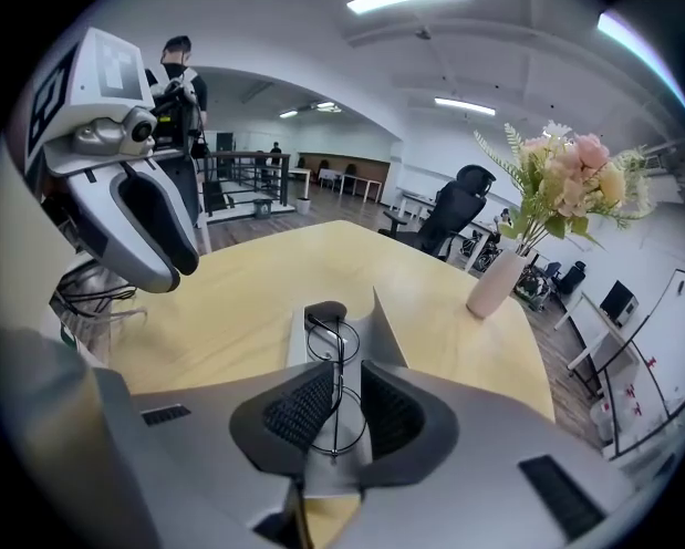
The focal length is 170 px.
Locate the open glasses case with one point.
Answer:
[384, 322]

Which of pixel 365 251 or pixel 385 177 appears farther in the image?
pixel 385 177

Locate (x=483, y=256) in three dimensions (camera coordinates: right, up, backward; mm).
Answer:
(2527, 349, -2493)

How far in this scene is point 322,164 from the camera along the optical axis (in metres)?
5.509

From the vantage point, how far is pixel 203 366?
0.126 meters

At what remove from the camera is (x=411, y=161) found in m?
4.232

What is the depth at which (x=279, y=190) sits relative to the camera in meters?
2.925

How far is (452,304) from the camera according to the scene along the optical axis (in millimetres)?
282

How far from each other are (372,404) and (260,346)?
0.129 m

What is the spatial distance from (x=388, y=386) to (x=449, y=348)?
18.2cm

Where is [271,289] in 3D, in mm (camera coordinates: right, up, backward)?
(-104, -22, -238)

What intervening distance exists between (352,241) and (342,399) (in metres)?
0.368

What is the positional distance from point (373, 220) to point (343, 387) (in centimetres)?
363.7

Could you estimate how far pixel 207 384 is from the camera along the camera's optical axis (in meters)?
0.114

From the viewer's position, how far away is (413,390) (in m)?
0.064

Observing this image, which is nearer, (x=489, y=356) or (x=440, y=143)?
(x=489, y=356)

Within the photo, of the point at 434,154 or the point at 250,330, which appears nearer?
the point at 250,330

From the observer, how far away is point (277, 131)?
438.6 cm
